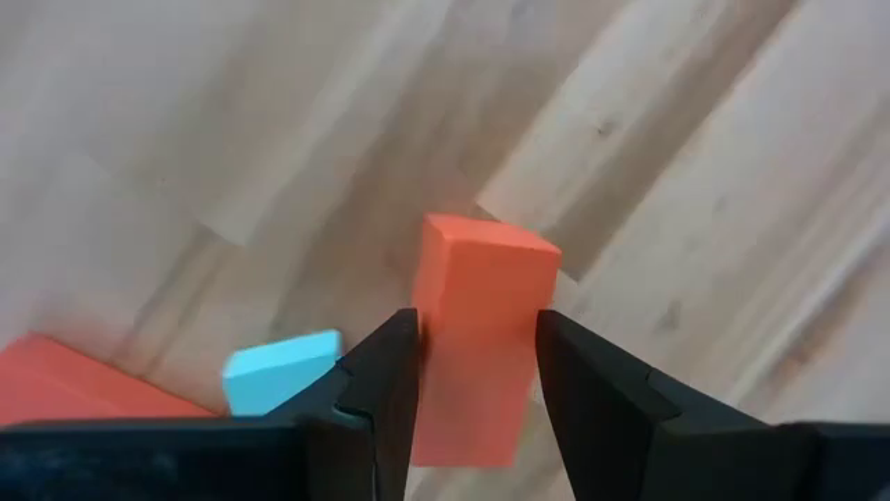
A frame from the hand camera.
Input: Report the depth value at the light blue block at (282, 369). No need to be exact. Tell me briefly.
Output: Looks like 12cm.
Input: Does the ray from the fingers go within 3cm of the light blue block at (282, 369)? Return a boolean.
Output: false
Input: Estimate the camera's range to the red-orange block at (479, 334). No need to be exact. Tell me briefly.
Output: Maybe 11cm.
